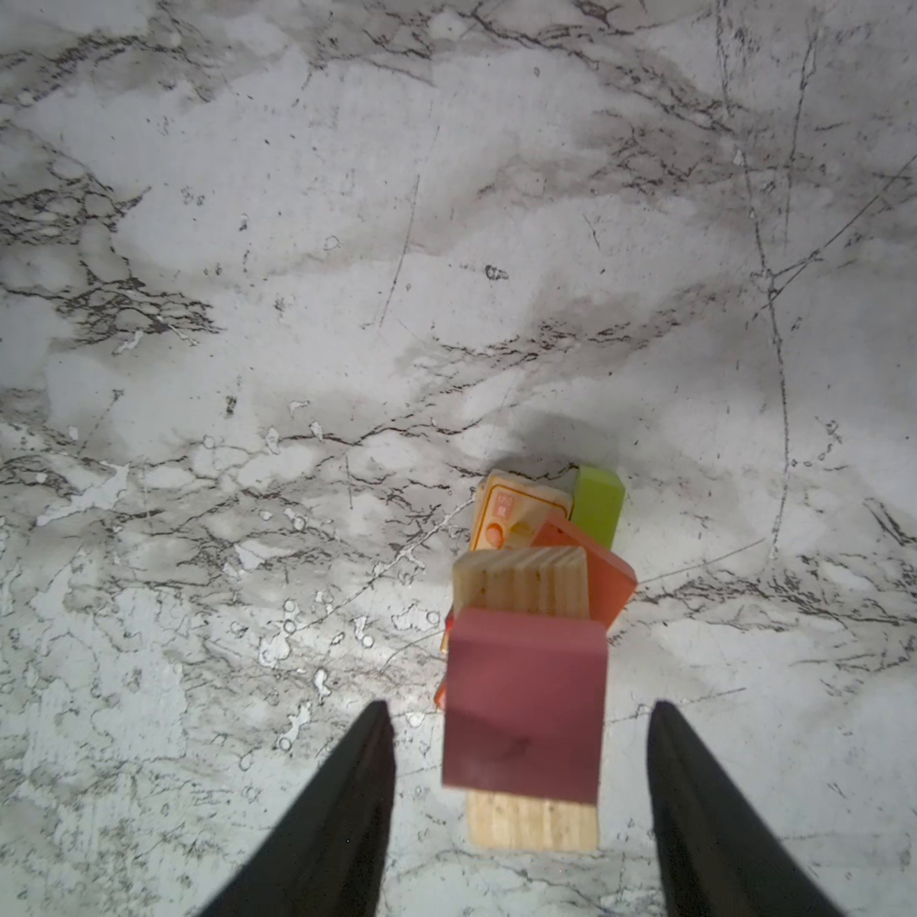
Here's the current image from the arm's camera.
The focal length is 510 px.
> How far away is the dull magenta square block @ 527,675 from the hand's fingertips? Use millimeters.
10
